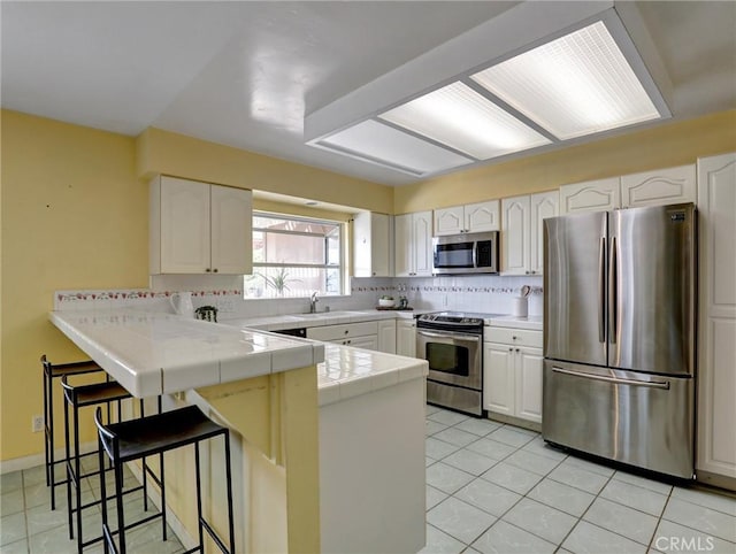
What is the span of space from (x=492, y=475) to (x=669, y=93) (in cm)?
262

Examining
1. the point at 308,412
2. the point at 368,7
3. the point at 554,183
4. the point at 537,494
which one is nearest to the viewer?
the point at 308,412

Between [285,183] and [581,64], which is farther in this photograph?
[285,183]

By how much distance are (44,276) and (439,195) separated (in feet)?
12.1

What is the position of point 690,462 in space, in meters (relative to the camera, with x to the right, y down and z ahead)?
(2.02, 1.16, 2.45)

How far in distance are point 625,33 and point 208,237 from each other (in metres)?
3.06

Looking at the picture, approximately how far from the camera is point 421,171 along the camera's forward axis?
3.47 metres

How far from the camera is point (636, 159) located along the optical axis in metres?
3.10

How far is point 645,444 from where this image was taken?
8.46ft

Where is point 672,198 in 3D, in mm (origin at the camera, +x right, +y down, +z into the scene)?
(2113, -547, 2723)

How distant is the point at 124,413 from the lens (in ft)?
9.04

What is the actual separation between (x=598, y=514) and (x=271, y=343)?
216 cm

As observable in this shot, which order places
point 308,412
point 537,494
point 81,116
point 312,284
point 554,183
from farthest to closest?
point 312,284
point 554,183
point 81,116
point 537,494
point 308,412

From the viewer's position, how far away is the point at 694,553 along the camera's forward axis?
187 centimetres

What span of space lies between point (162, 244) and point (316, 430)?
2.49 metres

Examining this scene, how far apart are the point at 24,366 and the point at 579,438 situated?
13.1 ft

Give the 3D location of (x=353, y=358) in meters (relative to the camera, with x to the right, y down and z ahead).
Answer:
(-0.07, 0.37, 1.79)

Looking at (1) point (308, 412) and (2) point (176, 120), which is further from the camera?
(2) point (176, 120)

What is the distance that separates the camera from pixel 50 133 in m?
2.84

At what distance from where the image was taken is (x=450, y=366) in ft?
12.8

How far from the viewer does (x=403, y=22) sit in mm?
1814

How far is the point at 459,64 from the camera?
1.88 metres

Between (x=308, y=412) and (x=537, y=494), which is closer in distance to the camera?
(x=308, y=412)
